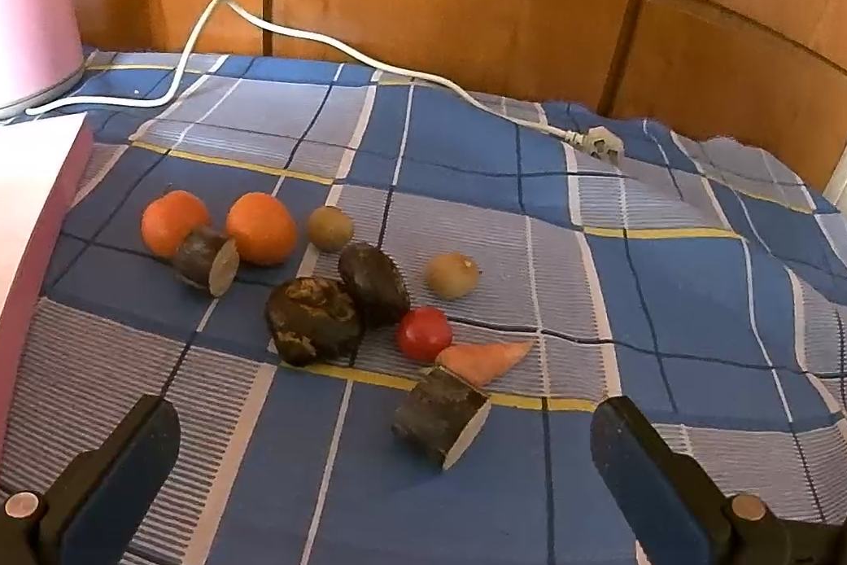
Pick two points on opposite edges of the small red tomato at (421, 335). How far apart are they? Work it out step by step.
Actual size ≈ 2.6 cm
Edges: (404, 353), (443, 313)
Size in pixels = √((443 - 404)² + (353 - 313)²) = 56 px
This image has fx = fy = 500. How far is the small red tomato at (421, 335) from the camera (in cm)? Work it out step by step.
Depth = focal length · actual size / size in pixels = 500 · 2.6 / 56 = 23.2 cm
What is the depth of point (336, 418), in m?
0.206
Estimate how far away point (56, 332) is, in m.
0.214
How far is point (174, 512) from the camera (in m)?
0.159
